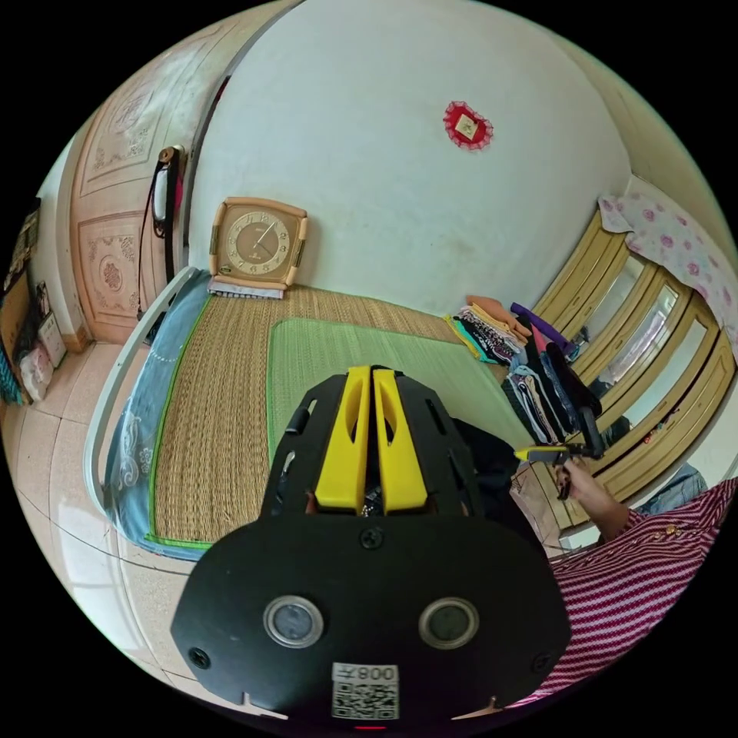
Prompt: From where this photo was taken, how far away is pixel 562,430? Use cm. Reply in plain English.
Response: Pixel 562,430 appears at a camera distance of 85.8 cm.

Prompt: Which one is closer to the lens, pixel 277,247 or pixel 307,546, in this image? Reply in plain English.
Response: From the camera's viewpoint, the closer of pixel 277,247 and pixel 307,546 is pixel 307,546.

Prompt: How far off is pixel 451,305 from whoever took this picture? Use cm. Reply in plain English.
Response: The distance between the lens and pixel 451,305 is 145.8 cm.

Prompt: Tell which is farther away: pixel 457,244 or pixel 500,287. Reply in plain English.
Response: Of pixel 457,244 and pixel 500,287, the one farther from the camera is pixel 500,287.

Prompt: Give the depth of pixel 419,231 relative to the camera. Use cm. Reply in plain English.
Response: The depth of pixel 419,231 is 97.6 cm.

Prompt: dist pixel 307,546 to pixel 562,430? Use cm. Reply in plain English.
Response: A straight line from pixel 307,546 to pixel 562,430 would be 131.7 cm long.

